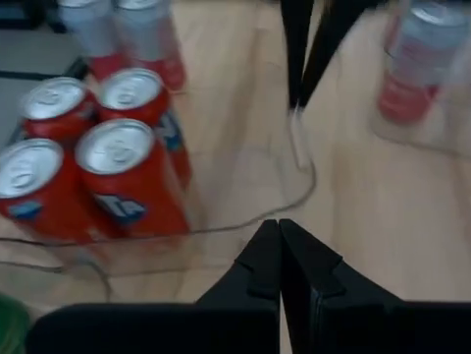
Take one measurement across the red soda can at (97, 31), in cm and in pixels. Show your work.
True size ≈ 5.4 cm
Edges: (77, 42), (114, 23)
Size in the image = √((114 - 77)² + (42 - 23)²) = 42 px
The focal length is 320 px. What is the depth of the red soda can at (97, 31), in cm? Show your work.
Distance from the camera = focal length · true size / size in the image = 320 · 5.4 / 42 = 41.1 cm
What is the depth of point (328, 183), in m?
0.35
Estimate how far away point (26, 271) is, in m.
0.31
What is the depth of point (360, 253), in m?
0.30
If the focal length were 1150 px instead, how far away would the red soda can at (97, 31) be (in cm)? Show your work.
Distance from the camera = focal length · true size / size in the image = 1150 · 5.4 / 42 = 147.9 cm
